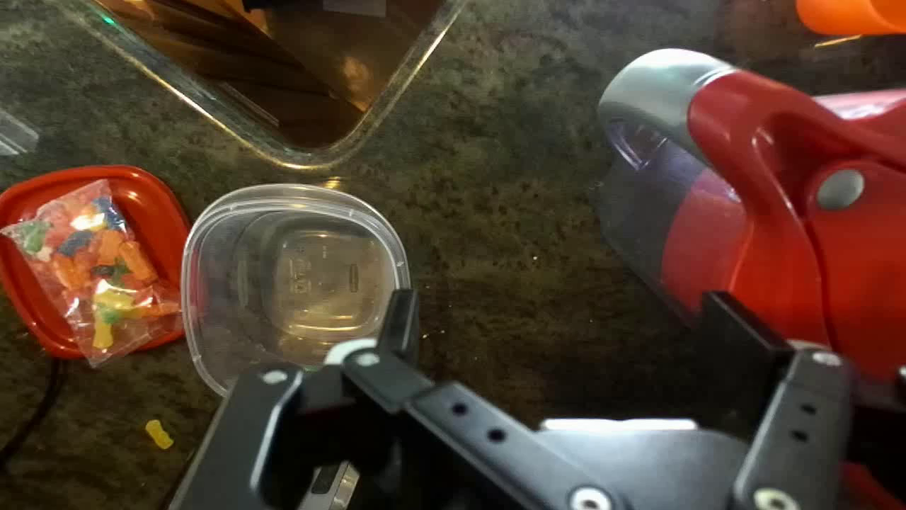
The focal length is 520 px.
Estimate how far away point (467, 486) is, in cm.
8.1
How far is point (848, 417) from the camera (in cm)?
9.0
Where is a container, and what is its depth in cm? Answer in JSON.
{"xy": [297, 268], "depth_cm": 44.0}
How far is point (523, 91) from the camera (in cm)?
40.4
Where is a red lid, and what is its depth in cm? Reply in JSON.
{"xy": [143, 197], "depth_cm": 41.9}
